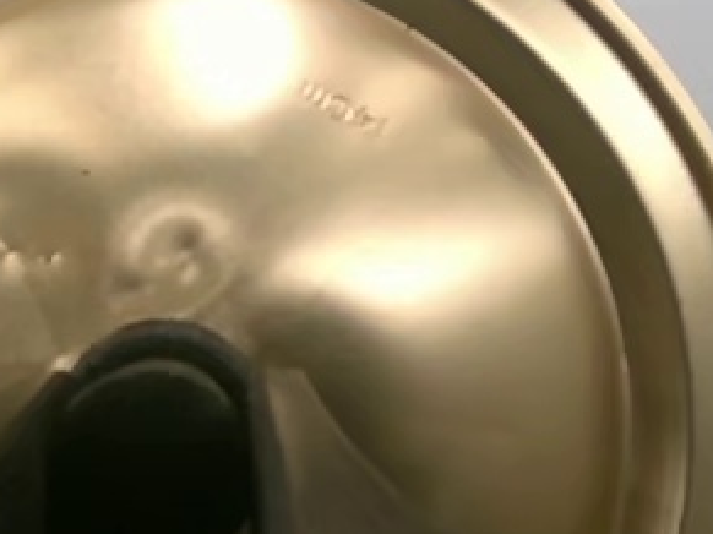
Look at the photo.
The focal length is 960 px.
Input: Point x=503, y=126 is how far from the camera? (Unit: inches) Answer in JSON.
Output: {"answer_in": 6}
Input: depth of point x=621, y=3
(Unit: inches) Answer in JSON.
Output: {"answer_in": 20}
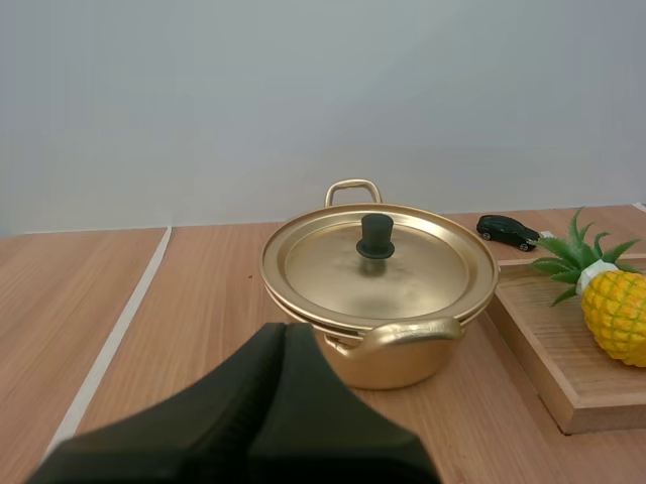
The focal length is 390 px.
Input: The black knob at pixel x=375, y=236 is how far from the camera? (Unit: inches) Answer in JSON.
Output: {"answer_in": 11}
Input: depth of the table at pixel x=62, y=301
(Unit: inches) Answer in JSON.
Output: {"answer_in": 14}
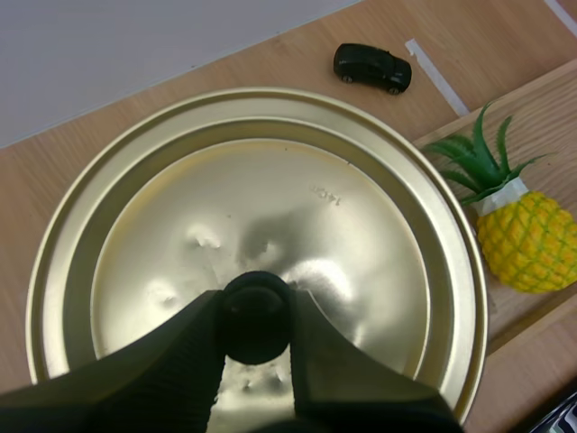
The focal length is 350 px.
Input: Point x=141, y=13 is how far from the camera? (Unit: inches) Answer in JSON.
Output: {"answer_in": 12}
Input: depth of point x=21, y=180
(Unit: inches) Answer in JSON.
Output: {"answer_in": 10}
